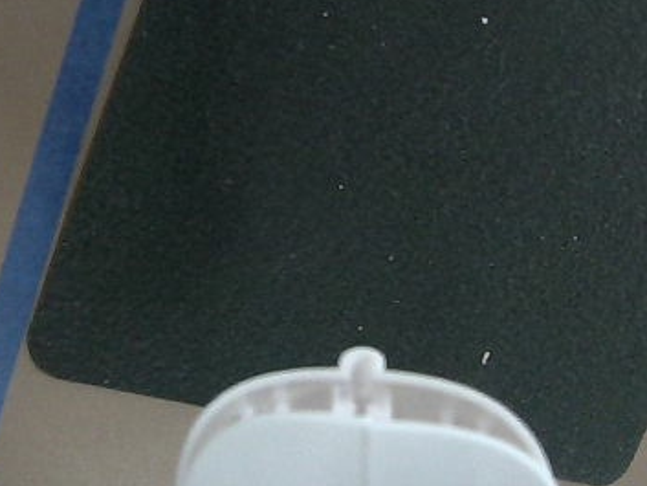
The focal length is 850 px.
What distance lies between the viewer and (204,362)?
0.235 m

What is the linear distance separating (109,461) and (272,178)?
0.089 m

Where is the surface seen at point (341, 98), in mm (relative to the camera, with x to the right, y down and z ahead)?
(5, -39, 226)

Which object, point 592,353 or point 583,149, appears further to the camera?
point 592,353

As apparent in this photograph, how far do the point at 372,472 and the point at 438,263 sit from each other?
127 millimetres

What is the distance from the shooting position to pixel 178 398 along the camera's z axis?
0.235 metres

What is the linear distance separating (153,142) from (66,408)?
7.4 cm

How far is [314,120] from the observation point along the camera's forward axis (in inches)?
8.84

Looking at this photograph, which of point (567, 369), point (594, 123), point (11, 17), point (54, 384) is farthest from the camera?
point (567, 369)

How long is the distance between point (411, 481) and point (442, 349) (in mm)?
132

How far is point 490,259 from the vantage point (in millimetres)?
259

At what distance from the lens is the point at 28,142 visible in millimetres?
200

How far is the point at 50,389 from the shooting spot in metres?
0.221

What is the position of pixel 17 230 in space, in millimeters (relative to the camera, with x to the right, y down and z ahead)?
(-75, -3, 206)

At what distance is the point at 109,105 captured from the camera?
0.204 meters

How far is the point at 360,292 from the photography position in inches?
9.68

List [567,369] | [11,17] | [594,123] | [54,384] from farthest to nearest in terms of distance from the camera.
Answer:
[567,369] → [594,123] → [54,384] → [11,17]

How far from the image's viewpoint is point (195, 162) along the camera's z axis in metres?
0.216

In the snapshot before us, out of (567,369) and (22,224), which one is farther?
(567,369)

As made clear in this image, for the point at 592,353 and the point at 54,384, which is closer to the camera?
the point at 54,384

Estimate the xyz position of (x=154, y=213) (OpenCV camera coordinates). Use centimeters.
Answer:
(-4.3, -0.8, 21.7)

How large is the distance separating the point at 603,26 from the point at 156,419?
0.559 feet

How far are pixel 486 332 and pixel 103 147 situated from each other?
131 mm
